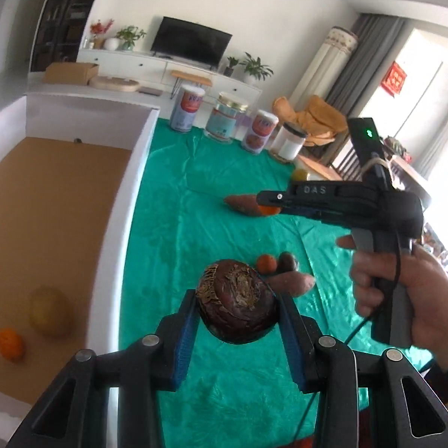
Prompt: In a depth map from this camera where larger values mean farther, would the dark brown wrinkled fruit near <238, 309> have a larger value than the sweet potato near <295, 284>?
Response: no

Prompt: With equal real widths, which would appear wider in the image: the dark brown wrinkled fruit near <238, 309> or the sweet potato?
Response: the dark brown wrinkled fruit

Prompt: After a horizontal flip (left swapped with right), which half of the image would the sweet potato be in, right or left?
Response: left

